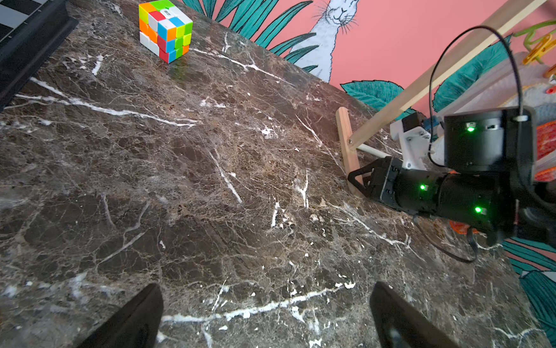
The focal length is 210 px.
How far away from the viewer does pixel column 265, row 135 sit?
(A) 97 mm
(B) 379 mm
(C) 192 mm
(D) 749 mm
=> B
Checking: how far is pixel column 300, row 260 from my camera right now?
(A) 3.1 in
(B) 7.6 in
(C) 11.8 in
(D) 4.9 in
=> C
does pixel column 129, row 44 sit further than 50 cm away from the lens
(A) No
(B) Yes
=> A
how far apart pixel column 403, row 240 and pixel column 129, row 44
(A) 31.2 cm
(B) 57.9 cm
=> B
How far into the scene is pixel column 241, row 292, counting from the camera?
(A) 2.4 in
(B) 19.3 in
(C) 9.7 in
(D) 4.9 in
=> C
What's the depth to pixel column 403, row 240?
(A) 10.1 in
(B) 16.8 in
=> B
